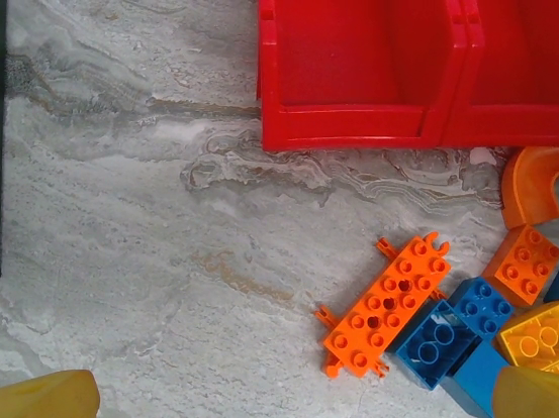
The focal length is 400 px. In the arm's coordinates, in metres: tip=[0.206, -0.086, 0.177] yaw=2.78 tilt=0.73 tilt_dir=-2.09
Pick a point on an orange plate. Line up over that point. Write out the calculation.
Orange plate: pixel (384, 309)
Going straight down, the gripper lands at: (258, 367)
Gap right in the picture ~ 0.078 m
Gap up in the picture ~ 0.035 m
Picture right, in the arm's axes = (cos(yaw), sin(yaw)) = (cos(2.78), sin(2.78)) = (-0.935, 0.354)
Picture up, in the arm's axes = (-sin(yaw), cos(yaw)) = (-0.354, -0.935)
Move = gap right * picture right + gap up * picture up = 0.078 * (-0.935, 0.354) + 0.035 * (-0.354, -0.935) = (-0.085, -0.005) m
New position = tip + move = (0.206, -0.086) + (-0.085, -0.005) = (0.121, -0.091) m
Length of the move = sqrt((-0.085)**2 + (-0.005)**2) = 0.085 m
Lined up to begin with (within 0.02 m)? 0.085 >= 0.02, so no
